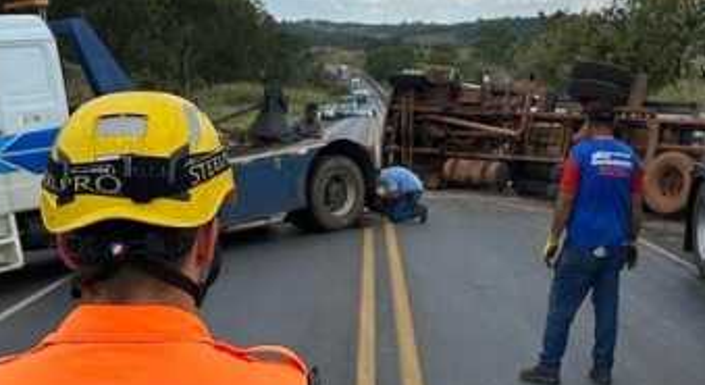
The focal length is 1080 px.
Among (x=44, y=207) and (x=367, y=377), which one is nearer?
(x=44, y=207)

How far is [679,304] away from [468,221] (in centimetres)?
628

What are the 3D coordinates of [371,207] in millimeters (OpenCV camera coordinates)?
(287, 215, 15841)

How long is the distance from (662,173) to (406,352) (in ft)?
32.8

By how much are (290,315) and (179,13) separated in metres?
54.3

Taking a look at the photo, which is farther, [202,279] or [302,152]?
[302,152]

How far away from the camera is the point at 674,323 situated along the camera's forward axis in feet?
28.7

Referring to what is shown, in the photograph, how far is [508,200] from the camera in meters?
18.9

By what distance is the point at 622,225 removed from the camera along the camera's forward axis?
22.3 ft

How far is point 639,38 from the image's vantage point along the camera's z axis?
3627 cm

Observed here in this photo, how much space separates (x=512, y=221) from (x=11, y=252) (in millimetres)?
7463

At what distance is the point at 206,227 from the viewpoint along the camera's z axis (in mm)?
1697

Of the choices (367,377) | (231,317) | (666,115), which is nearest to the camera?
(367,377)

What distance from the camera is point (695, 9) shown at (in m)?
34.7

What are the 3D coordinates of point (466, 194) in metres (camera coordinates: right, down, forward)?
(2.11, 0.04, 19.80)

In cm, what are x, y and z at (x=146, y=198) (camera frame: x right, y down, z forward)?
(-30, 1, 160)

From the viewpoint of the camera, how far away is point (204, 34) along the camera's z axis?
65.0m

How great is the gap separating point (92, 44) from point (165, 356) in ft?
38.5

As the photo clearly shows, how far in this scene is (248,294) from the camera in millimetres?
10201

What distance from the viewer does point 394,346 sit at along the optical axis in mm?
7852

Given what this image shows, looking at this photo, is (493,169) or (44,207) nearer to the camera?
(44,207)

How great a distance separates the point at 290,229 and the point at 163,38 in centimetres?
4149

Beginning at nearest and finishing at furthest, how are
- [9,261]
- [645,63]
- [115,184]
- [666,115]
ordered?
[115,184], [9,261], [666,115], [645,63]
